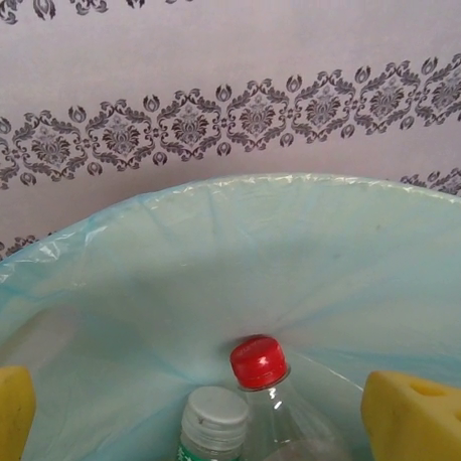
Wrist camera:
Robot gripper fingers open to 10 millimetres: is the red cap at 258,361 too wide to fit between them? Yes.
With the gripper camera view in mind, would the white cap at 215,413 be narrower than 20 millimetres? No.
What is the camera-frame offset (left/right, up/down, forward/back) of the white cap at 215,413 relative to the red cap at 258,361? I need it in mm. left 23, down 32, forward 9
